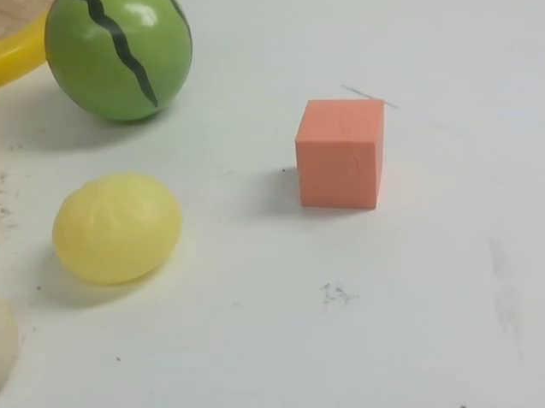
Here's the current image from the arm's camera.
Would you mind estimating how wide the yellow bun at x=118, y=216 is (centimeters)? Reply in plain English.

For the yellow bun at x=118, y=216, the width is 5.2 centimeters.

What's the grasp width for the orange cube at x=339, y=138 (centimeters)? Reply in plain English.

The breadth of the orange cube at x=339, y=138 is about 3.5 centimeters.

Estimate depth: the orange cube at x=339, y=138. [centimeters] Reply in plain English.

The picture puts the orange cube at x=339, y=138 at a depth of 31.6 centimeters.

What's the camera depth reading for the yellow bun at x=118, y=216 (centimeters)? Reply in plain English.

The picture puts the yellow bun at x=118, y=216 at a depth of 30.6 centimeters.

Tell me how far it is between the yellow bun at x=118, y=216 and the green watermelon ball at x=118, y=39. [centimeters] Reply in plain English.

The real-world distance between the yellow bun at x=118, y=216 and the green watermelon ball at x=118, y=39 is approximately 10.9 centimeters.

